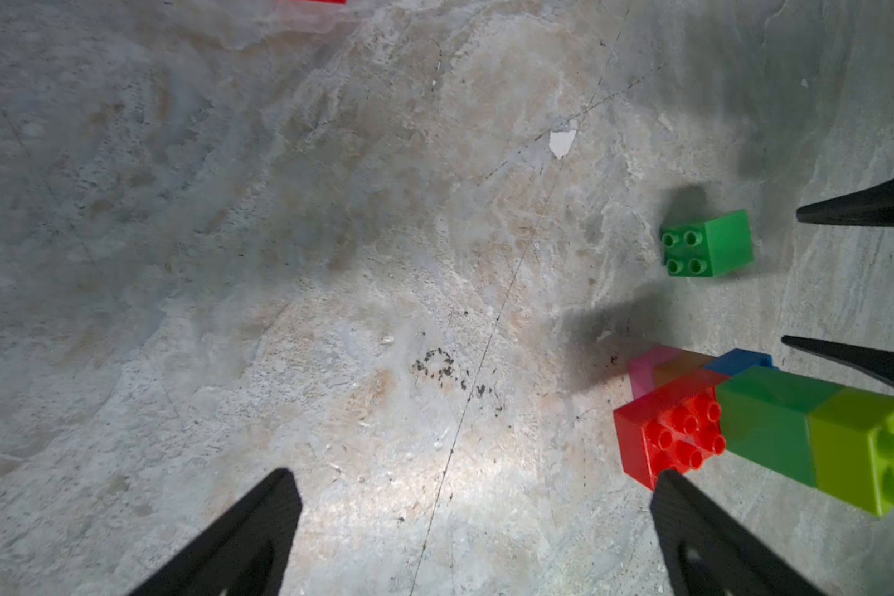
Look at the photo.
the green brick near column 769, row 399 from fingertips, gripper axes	0.133m right; 0.037m down; 0.063m forward
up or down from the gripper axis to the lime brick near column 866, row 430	down
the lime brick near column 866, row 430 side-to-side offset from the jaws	0.144m right
